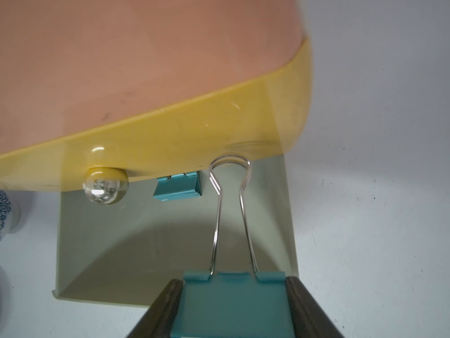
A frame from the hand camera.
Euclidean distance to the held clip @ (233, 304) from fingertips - 0.020 meters
